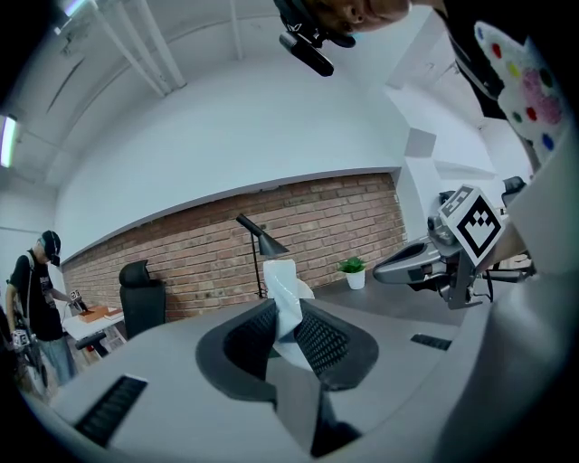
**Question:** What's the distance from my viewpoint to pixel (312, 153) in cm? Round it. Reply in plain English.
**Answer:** Pixel (312, 153) sits about 76 centimeters away.

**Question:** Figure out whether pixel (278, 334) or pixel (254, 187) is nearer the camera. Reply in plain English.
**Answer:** Pixel (278, 334), by the look of it.

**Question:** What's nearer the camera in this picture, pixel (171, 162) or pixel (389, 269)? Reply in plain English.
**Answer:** It's pixel (389, 269).

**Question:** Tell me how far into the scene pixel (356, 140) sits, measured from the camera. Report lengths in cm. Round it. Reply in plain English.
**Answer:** Roughly 80 centimeters from the viewpoint.

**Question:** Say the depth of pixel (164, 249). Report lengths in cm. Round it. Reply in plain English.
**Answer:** Estimated at 78 centimeters.

